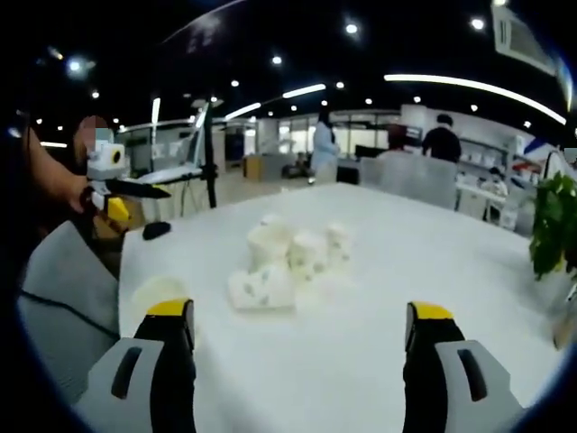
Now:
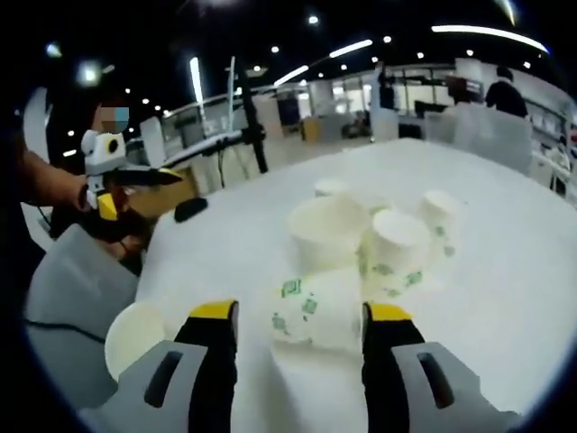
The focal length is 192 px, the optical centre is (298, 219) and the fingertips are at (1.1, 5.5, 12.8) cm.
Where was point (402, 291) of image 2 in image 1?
[312, 277]
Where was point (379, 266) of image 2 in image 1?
[297, 261]
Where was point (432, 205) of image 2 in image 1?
[332, 229]
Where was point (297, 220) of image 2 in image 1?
[254, 237]
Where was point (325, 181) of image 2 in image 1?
[269, 217]
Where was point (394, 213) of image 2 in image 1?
[307, 232]
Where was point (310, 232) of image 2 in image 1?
[261, 242]
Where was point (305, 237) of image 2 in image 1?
[258, 243]
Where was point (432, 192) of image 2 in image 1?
[341, 223]
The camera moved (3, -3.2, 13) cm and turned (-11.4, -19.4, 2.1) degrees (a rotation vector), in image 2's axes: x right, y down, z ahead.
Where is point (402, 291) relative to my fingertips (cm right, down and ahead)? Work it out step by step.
Match in image 1: (312, 277)
Lens distortion: too large to triangulate
Depth by eye ≈ 14.2 cm
Right of the camera ≈ 9.2 cm
Down from the camera ≈ 6.4 cm
Offset = (right, down, depth) − fingertips = (9.2, 6.4, 14.2) − (1.1, 5.5, 12.8) = (8.1, 0.9, 1.4) cm
Would closing now pinch that exact spot? no
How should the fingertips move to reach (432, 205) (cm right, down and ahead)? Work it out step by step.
Match in image 1: (332, 229)
Lens distortion: too large to triangulate
Depth by eye ≈ 15.0 cm
Right of the camera ≈ 12.8 cm
Down from the camera ≈ -1.3 cm
Offset = (right, down, depth) − fingertips = (12.8, -1.3, 15.0) − (1.1, 5.5, 12.8) = (11.7, -6.8, 2.2) cm
Would closing now pinch that exact spot? no
